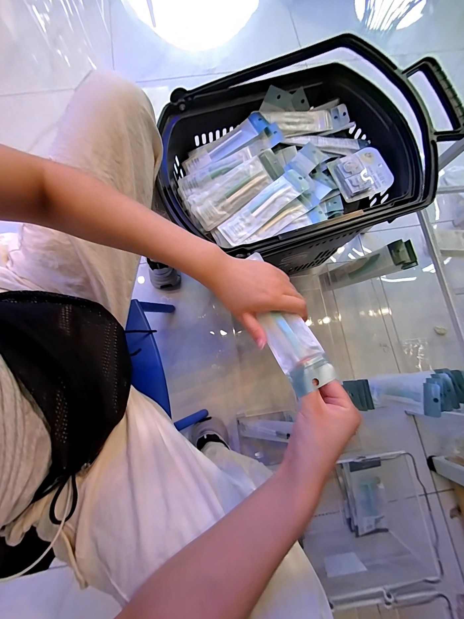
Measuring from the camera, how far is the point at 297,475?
0.23 metres

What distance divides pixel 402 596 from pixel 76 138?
981 millimetres

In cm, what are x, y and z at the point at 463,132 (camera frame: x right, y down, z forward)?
(41.5, -31.7, 45.1)

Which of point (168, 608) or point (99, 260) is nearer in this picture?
point (168, 608)

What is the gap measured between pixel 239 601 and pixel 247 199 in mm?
538

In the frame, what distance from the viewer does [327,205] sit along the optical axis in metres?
0.50

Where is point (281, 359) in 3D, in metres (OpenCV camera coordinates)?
(0.058, 0.059, 0.294)

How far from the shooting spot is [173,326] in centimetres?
77.2

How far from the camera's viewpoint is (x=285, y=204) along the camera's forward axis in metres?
0.48

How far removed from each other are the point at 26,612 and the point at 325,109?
1.34m

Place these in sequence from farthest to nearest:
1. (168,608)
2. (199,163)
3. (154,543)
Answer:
(199,163) → (154,543) → (168,608)

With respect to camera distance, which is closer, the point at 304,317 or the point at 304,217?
the point at 304,317

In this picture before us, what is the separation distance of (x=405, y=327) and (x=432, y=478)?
1.342 ft

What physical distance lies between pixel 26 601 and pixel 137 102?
1.09 meters

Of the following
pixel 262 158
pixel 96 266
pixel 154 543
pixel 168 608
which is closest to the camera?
pixel 168 608

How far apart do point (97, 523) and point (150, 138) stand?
1.732 feet

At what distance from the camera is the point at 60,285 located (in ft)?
1.22

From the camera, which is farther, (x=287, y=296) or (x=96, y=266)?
(x=96, y=266)

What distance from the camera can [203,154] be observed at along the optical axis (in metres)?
0.54

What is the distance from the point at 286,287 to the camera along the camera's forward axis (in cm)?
30.3

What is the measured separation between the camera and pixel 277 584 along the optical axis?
26.6 centimetres

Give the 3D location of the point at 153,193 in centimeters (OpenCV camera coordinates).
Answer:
(-14.1, -20.9, 45.4)

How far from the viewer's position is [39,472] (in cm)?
27.0
